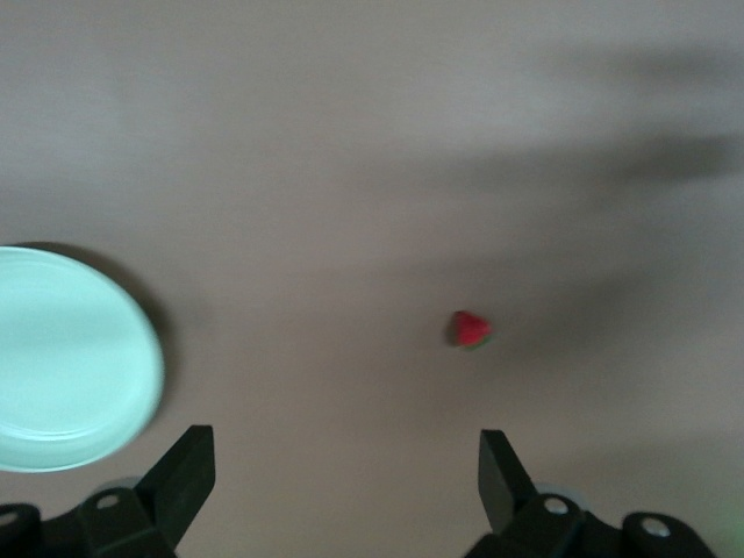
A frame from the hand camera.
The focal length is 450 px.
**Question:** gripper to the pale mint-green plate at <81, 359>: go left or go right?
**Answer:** Left.

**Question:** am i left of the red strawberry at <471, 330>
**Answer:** Yep.

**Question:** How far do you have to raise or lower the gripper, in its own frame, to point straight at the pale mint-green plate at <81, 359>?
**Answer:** Down: 2.2 cm.

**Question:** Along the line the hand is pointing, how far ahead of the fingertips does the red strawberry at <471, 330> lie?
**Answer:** 25.7 cm.

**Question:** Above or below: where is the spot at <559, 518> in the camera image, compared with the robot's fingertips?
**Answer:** Below.

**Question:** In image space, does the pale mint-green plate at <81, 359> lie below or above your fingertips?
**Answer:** Above.

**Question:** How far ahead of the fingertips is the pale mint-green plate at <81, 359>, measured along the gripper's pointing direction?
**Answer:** 21.6 cm.

